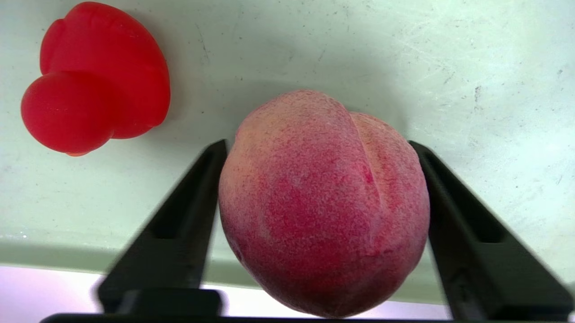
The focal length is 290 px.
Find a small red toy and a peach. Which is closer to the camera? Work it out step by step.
Small red toy: pixel (96, 99), depth: about 9.5 cm
Peach: pixel (324, 198), depth: about 6.4 cm
Compare the depths: 6.4 < 9.5
Answer: peach
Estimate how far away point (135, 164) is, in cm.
14.4
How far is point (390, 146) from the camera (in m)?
0.080
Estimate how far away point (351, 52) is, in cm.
11.4
